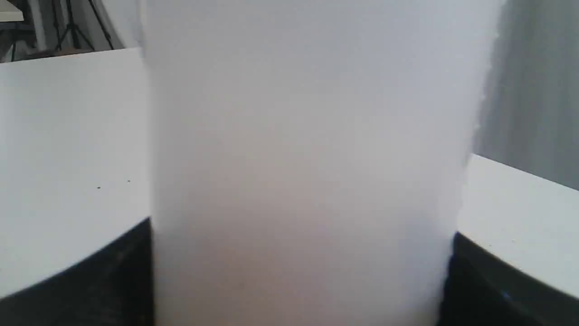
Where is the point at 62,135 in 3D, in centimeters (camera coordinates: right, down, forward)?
(-23.0, -1.8, 41.0)

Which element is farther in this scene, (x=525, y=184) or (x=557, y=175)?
(x=557, y=175)

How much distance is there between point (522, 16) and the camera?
0.83 meters

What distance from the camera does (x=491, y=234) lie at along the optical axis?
12.89 inches

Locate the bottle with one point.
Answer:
(307, 159)

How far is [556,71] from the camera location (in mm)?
779

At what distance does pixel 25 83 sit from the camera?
0.53 metres

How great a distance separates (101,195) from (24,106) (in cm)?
22.9

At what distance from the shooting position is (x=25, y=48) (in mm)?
2443

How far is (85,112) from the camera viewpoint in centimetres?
47.0

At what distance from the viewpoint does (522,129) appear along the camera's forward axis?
86.0 cm

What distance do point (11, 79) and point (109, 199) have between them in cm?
34.9

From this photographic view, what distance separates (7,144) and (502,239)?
0.44 metres

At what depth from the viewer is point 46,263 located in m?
0.25

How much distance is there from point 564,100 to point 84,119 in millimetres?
815

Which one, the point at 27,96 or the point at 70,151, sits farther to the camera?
the point at 27,96

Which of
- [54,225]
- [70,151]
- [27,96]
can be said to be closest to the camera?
[54,225]

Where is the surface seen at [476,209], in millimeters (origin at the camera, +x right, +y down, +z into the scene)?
(165, 50, 361)
